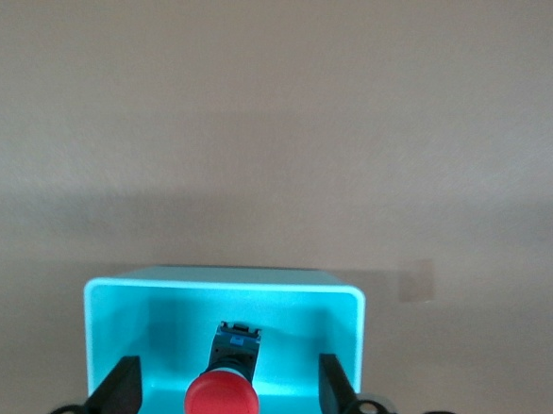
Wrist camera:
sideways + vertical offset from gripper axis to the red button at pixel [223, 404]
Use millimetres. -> Left by 5 millimetres, then down by 28 millimetres
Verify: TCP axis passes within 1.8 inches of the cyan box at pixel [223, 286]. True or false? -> True
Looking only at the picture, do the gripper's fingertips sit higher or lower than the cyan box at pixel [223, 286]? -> Lower
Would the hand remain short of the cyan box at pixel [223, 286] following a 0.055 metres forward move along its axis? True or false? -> False
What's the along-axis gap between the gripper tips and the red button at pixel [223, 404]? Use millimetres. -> Around 18 millimetres
